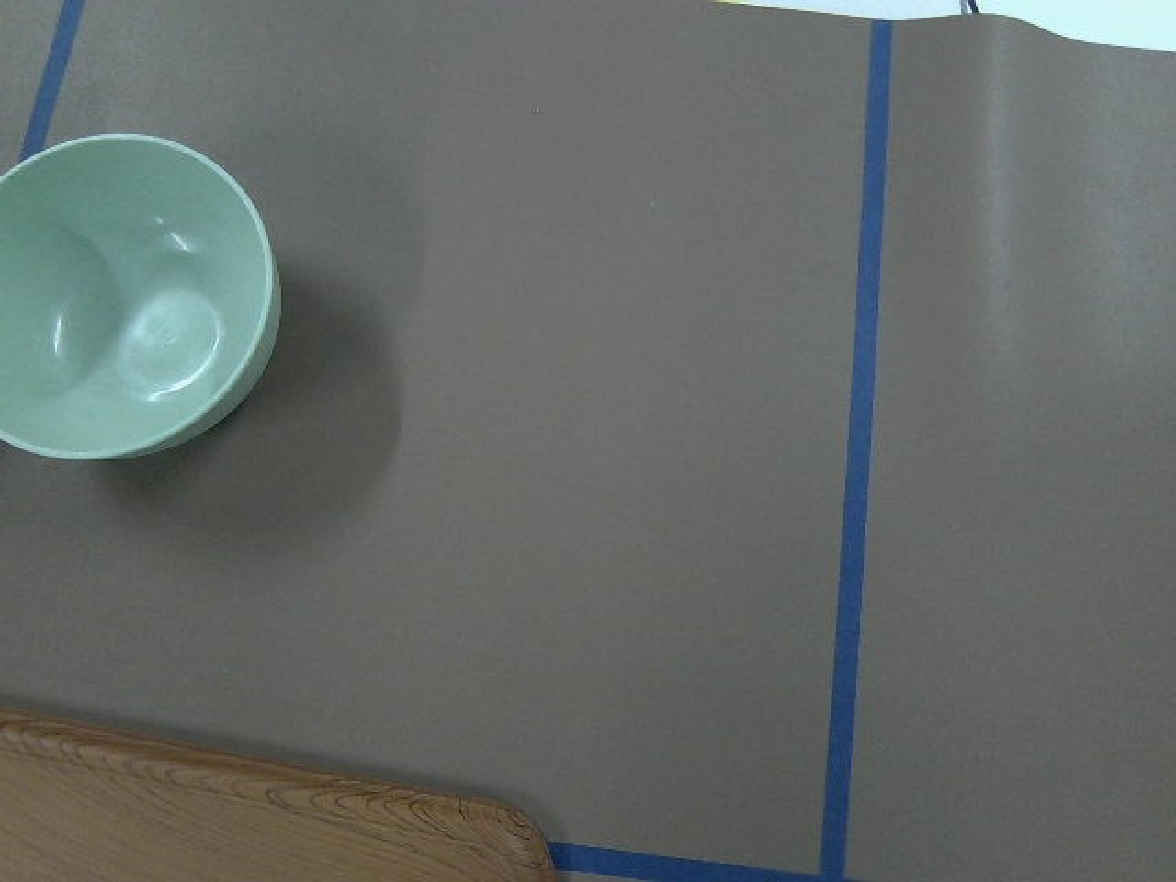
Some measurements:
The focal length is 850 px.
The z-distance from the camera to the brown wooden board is 339mm.
